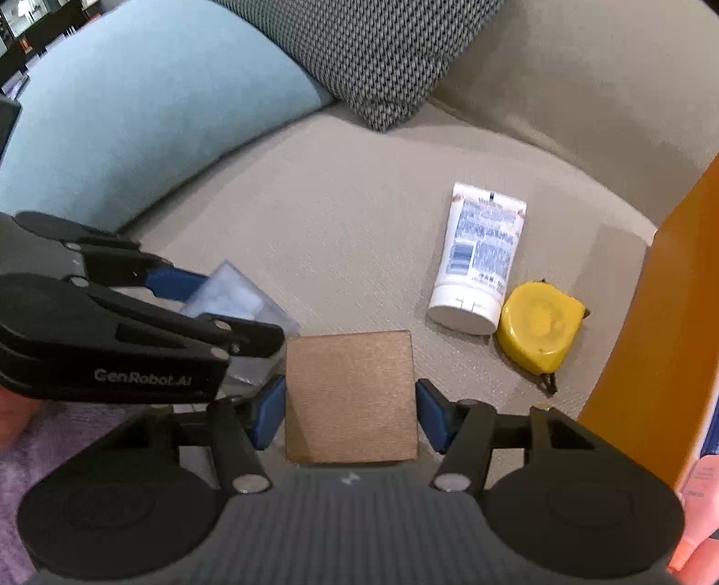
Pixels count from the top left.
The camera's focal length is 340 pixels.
The spot at (432, 317) or the spot at (497, 101), which one's closer? spot at (432, 317)
Which object lies further away from the lens, the white tube near (482, 251) or the spot at (264, 148)? spot at (264, 148)
What's the distance between the yellow tape measure near (537, 327) and the brown cardboard box near (349, 389)? In meters, please. Digits only. 0.118
Please determine whether the brown cardboard box near (349, 389) is closer to the camera than the yellow tape measure near (537, 327). yes
When you look at this photo, can you tell me which of the two, the spot at (623, 214) or the spot at (557, 138), is positioned farther away from the camera that took it? spot at (557, 138)
